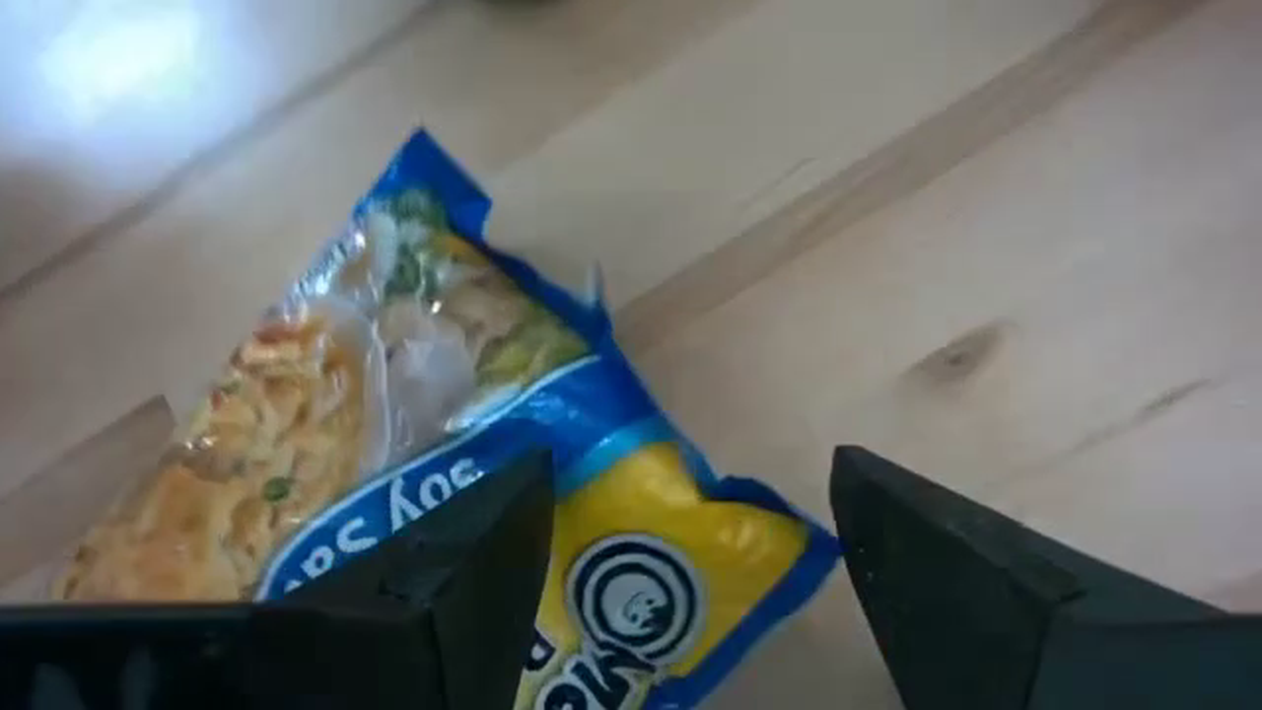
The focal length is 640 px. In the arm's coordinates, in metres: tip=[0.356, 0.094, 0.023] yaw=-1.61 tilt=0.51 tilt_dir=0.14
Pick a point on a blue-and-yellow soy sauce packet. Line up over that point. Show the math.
Blue-and-yellow soy sauce packet: pixel (616, 497)
Going straight down, the gripper lands at: (695, 471)
Offset right in the image ≈ -0.012 m
Offset up in the image ≈ -0.004 m
Image right, in the arm's axes = (cos(yaw), sin(yaw)) = (cos(-1.61), sin(-1.61)) = (-0.039, -0.999)
Image up, in the arm's axes = (-sin(yaw), cos(yaw)) = (0.999, -0.039)
Move = offset right × image right + offset up × image up = -0.012 × (-0.039, -0.999) + (-0.004) × (0.999, -0.039) = (-0.004, 0.012) m
New position = tip + move = (0.356, 0.094) + (-0.004, 0.012) = (0.352, 0.106) m
Length of the move = √((-0.004)² + 0.012²) = 0.013 m
Lined up before the move (within 0.02 m)? 0.013 < 0.02, so yes
